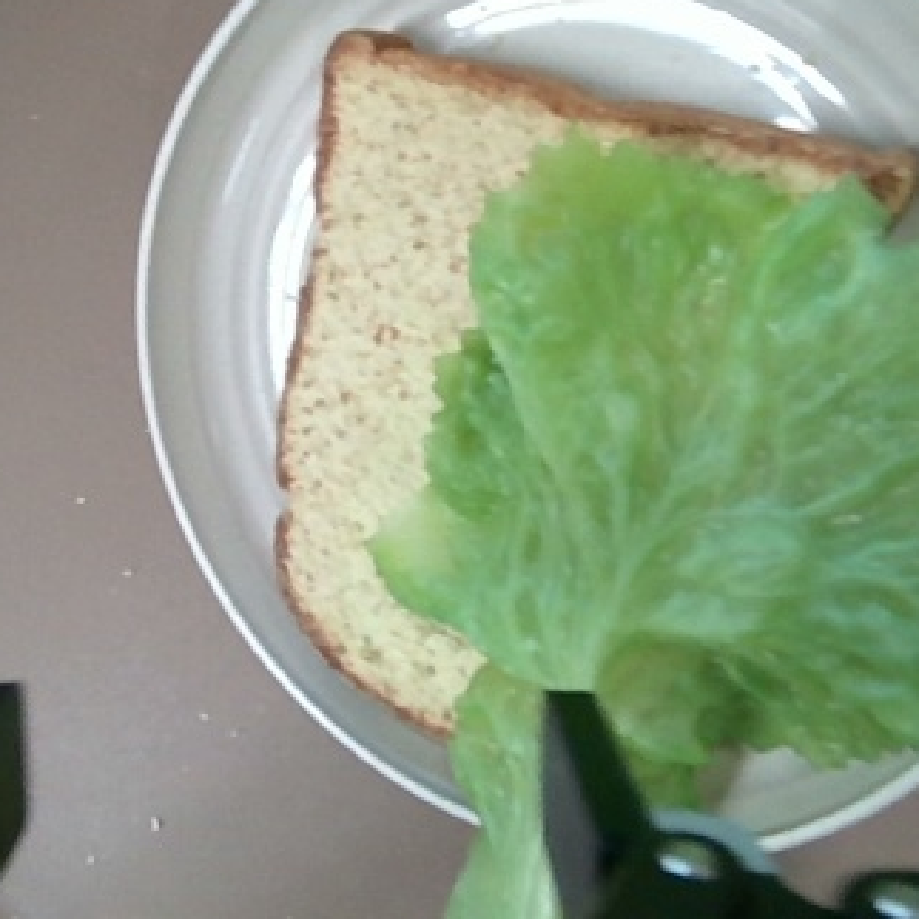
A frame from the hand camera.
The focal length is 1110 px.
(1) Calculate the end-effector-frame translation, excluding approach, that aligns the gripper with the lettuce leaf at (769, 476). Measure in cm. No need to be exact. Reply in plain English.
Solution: Just 8 cm to the right and 3 cm up.
